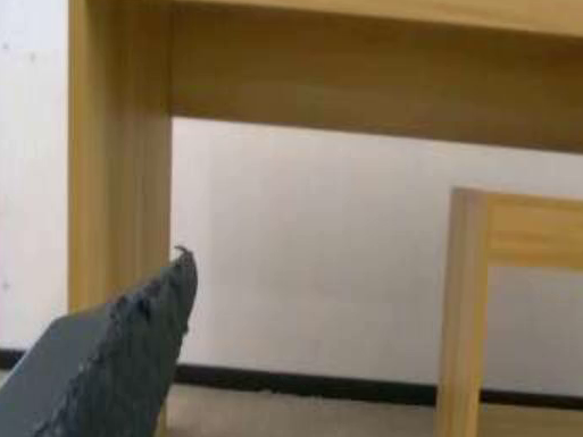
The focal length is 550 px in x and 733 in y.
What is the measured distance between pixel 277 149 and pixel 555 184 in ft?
2.485

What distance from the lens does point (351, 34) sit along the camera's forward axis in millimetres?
1154

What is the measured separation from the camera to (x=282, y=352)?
151.1 cm

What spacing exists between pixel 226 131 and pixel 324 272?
0.389 m

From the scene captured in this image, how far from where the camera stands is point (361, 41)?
1.159 metres

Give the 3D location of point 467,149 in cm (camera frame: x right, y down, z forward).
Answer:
(47.6, -14.2, 143.5)

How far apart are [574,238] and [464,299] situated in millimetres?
214

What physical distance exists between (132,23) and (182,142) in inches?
19.97

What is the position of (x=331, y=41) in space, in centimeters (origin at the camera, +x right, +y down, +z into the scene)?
(8.7, -27.8, 116.9)

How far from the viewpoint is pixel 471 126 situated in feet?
3.741

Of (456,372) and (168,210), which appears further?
(168,210)

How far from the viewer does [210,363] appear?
154.4cm

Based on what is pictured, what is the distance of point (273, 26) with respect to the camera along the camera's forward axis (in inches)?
46.57

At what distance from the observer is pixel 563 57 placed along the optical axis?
3.604 feet

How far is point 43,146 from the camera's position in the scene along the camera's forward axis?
5.178ft

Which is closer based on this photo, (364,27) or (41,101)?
(364,27)

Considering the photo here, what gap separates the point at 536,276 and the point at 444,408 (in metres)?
0.488

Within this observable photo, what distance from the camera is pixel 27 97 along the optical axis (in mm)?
1578

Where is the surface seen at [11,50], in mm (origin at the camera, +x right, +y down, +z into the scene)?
(-721, -325, 1580)

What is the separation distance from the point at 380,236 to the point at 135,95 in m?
0.687
